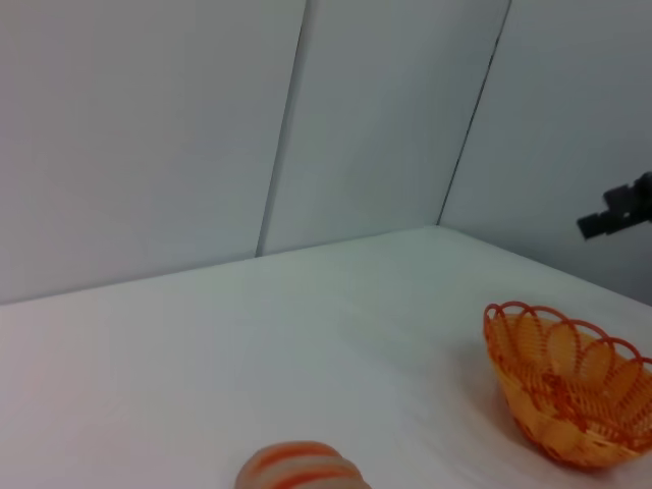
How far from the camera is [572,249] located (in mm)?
856

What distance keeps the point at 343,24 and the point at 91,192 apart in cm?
28.9

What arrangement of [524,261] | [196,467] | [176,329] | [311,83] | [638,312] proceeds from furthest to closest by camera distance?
[524,261] > [638,312] > [311,83] > [176,329] > [196,467]

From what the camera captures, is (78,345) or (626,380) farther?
(626,380)

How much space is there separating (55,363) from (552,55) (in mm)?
734

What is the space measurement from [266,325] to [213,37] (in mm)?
224

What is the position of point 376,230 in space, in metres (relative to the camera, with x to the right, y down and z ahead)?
(0.074, -0.022, 0.801)

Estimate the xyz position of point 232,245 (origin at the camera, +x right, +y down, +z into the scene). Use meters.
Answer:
(-0.082, -0.002, 0.587)

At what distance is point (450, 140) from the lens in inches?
34.19

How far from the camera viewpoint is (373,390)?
1.409 ft

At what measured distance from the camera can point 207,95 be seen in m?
0.49

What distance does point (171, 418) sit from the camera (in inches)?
13.81

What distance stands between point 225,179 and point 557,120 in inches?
20.22

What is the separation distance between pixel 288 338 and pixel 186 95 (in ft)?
0.66

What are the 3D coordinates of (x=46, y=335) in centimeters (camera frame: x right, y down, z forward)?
(-17.4, 5.6, 40.0)

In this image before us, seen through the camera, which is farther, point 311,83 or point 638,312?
point 638,312

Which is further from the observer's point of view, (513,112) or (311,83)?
(513,112)

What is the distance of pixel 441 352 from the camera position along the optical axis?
0.52 m

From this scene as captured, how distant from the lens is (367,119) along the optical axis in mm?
681

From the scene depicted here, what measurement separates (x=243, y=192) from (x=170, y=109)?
12.1 centimetres

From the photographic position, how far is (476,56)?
32.67 inches

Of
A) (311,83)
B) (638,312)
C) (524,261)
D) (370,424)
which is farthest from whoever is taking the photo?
(524,261)

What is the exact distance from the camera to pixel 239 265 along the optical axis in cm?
59.0
